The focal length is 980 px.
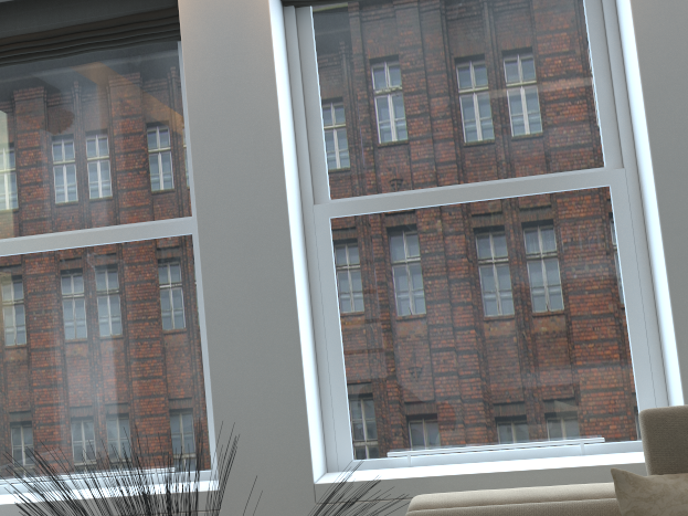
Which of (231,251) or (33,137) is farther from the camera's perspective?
(33,137)

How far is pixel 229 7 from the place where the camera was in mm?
4144

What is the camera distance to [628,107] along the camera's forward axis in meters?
4.21

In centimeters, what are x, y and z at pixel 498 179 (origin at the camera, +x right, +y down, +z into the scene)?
(67, -34, 431)

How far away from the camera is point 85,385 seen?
4483 millimetres

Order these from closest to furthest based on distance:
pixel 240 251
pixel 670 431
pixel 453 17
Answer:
pixel 670 431 → pixel 240 251 → pixel 453 17

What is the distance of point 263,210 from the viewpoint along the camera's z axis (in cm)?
407

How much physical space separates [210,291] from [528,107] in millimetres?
1595

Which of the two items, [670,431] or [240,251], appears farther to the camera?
[240,251]

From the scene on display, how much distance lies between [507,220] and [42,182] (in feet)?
7.16

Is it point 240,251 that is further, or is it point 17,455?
point 17,455

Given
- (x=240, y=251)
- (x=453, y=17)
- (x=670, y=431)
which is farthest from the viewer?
(x=453, y=17)

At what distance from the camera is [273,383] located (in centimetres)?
402

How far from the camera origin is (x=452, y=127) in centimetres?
435

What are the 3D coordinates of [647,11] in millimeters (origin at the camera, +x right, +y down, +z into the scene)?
(1192, -969, 3899)

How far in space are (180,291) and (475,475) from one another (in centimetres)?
154

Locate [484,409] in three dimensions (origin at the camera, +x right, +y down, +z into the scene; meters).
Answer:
(0.59, 0.64, 4.22)

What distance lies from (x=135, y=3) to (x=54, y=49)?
435 mm

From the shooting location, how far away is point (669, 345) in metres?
3.94

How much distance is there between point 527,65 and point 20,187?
7.97 feet

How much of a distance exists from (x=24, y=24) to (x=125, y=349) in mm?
1626

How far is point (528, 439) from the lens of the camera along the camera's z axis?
4194 mm

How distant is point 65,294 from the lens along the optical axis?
4.52 meters
